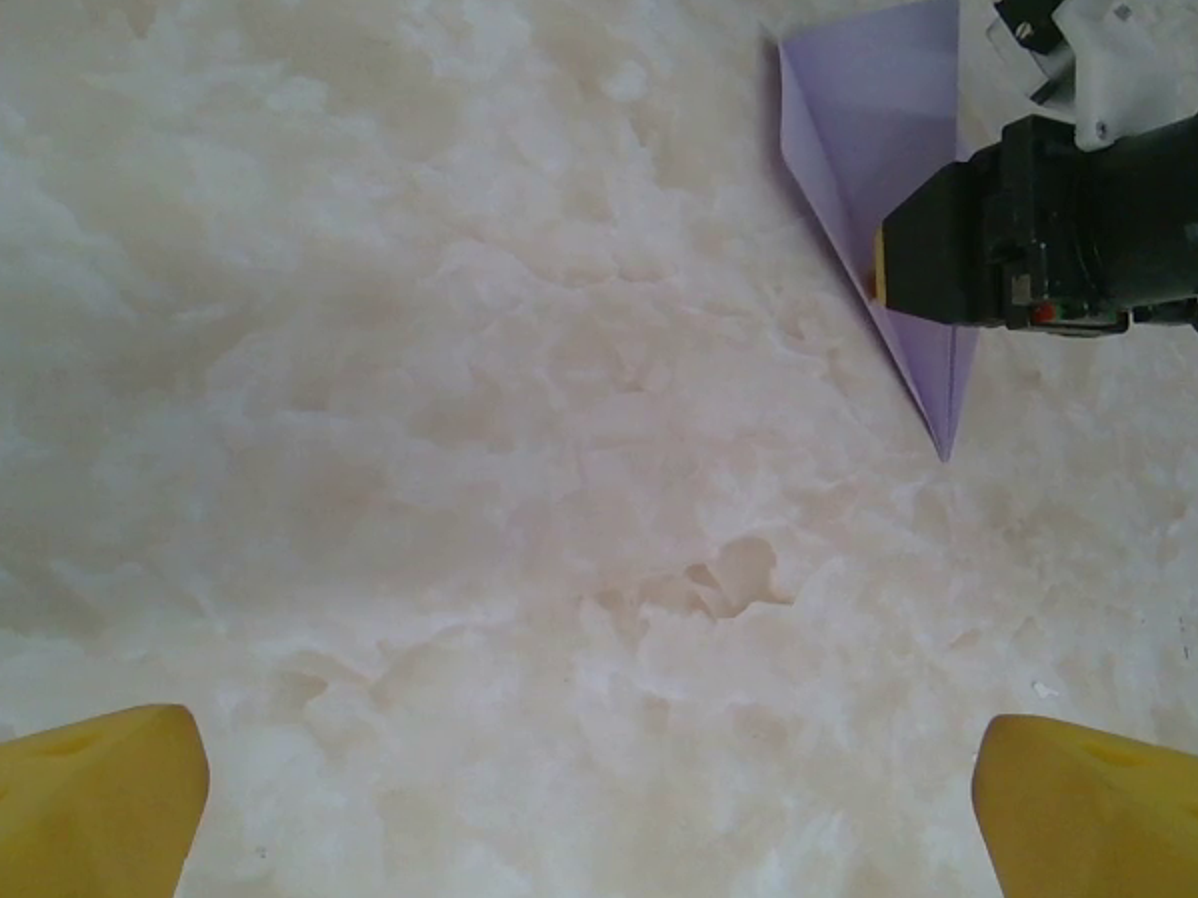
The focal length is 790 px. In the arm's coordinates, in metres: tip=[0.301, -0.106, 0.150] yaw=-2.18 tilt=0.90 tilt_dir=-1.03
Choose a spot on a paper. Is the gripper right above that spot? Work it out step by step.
Paper: pixel (869, 79)
Spot straight below the gripper: (352, 747)
Error right in the picture: about 0.211 m
Error up in the picture: about 0.309 m
Picture right, in the arm's axes = (cos(yaw), sin(yaw)) = (cos(-2.18), sin(-2.18)) = (-0.572, -0.820)
Picture up, in the arm's axes = (-sin(yaw), cos(yaw)) = (0.820, -0.572)
Move = error right * picture right + error up * picture up = 0.211 * (-0.572, -0.820) + 0.309 * (0.820, -0.572) = (0.133, -0.350) m
Goal = tip + move = (0.301, -0.106) + (0.133, -0.350) = (0.434, -0.456) m
Distance to move = sqrt(0.133^2 + (-0.350)^2) = 0.374 m
Lined up (within 0.02 m)? 0.374 >= 0.02, so no
